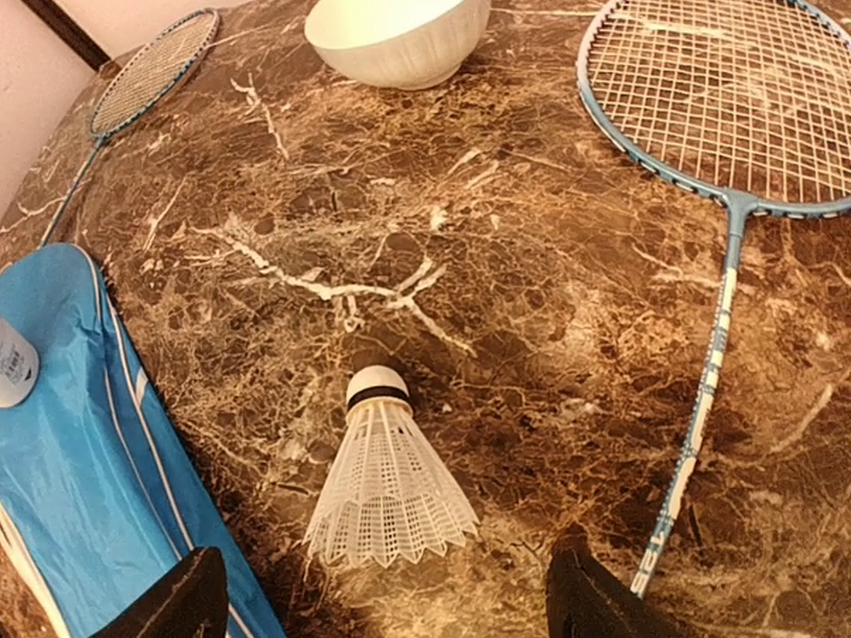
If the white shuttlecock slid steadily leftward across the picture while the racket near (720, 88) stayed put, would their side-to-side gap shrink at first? no
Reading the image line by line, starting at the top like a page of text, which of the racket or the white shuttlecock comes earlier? the racket
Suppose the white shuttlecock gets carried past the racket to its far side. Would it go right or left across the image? right
